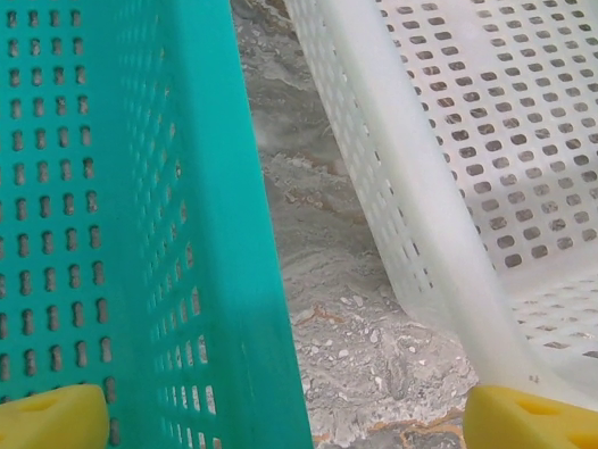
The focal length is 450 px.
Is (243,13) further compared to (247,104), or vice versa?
(243,13)

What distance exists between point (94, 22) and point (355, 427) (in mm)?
214

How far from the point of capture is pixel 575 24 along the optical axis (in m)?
0.270

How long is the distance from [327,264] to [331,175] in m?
0.043

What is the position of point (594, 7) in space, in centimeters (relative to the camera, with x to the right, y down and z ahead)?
(17.6, -13.0, 27.8)

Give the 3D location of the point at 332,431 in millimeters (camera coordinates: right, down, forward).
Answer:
(14, 84, 178)

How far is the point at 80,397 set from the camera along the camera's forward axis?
8.0 cm

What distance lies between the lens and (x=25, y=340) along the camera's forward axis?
15.9 centimetres

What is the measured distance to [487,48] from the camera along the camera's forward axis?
0.249m

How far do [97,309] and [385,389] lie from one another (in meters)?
0.122

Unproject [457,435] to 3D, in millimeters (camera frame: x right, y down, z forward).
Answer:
(68, 90, 188)

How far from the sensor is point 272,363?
0.078 m

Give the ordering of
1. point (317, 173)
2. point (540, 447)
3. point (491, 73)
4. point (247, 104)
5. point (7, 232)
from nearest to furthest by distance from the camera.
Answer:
point (540, 447) < point (247, 104) < point (7, 232) < point (317, 173) < point (491, 73)

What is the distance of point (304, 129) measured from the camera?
217mm

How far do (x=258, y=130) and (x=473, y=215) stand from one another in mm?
109

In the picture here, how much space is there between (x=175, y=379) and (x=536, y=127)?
0.717 ft

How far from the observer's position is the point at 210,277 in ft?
0.268

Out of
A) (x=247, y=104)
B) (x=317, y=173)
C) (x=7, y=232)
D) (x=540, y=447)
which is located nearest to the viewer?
(x=540, y=447)

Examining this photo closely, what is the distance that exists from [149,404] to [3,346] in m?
0.058

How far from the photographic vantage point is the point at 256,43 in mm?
225

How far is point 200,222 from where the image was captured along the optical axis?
8.6 cm

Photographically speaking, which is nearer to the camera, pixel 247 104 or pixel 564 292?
pixel 247 104

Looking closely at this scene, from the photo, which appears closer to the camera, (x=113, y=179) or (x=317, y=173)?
(x=113, y=179)
